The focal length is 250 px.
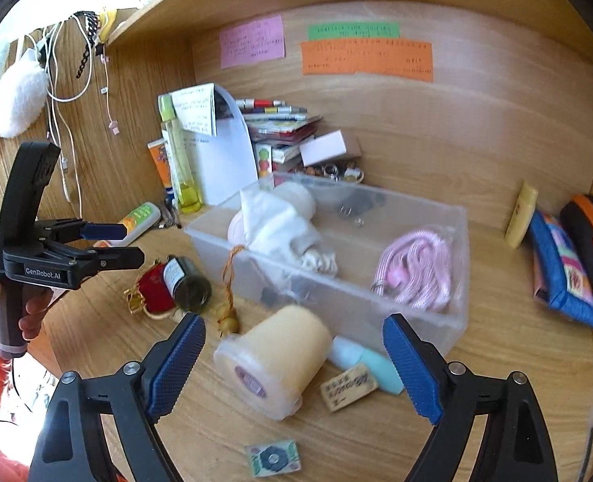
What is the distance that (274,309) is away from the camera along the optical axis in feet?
0.773

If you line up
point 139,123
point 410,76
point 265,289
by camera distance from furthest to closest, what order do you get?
1. point 139,123
2. point 410,76
3. point 265,289

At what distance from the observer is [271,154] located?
0.342m

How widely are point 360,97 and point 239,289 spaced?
32.9 centimetres

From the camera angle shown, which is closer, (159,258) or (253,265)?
(253,265)

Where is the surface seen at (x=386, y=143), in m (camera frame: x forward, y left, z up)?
(0.355, -0.142, 0.155)

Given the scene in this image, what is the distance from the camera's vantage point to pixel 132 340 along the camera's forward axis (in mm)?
206

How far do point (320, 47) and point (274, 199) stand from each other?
0.288m

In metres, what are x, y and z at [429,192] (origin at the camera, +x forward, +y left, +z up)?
(0.357, -0.217, 0.080)

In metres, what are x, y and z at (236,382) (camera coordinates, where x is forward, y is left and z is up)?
(0.152, 0.043, -0.100)

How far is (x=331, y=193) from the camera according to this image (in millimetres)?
306

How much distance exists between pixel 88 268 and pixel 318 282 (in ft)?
0.555

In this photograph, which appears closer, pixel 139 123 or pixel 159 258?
pixel 159 258

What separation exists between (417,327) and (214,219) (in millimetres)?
227

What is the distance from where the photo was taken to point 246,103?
38.1cm

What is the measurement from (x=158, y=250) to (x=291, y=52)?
389mm

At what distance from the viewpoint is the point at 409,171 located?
0.359m

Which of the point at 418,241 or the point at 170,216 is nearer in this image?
the point at 418,241

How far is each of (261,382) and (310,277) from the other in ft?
0.253

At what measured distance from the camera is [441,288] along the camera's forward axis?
18.2 cm

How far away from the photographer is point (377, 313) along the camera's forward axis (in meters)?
0.153

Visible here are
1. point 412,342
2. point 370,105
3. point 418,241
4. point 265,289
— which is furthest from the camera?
point 370,105

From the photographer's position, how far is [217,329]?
8.71 inches
